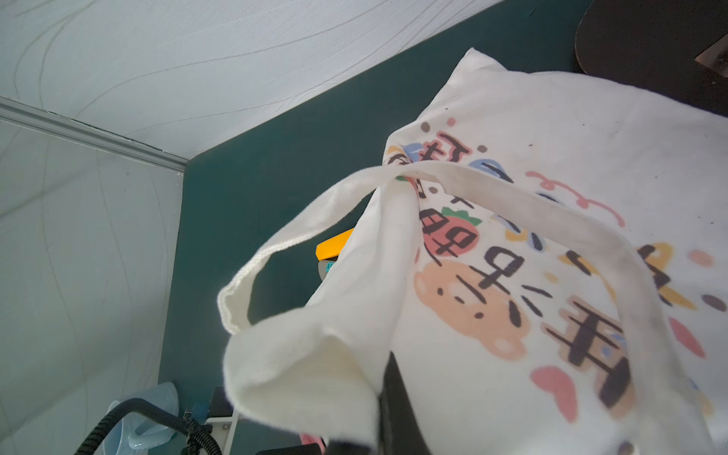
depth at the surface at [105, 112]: 0.514 metres
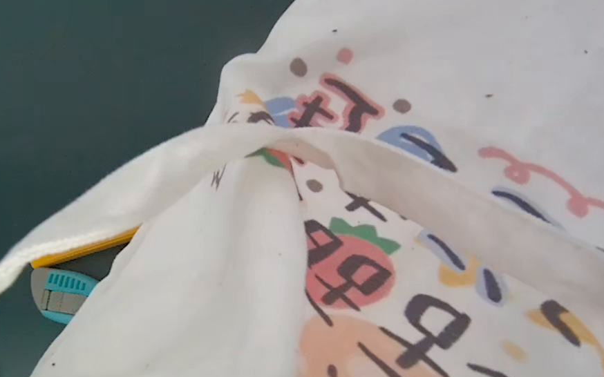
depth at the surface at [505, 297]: 0.233 metres
